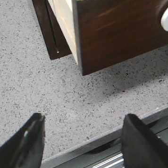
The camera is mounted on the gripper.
1. To point my fingers straight at the drawer seen at (121,30), up or down in my image?
up
2. Is the drawer seen at (121,30) further left than the gripper is? Return a boolean.
False
3. would 10 centimetres of forward travel leave the gripper short of the drawer seen at (121,30)
Return a boolean.
False
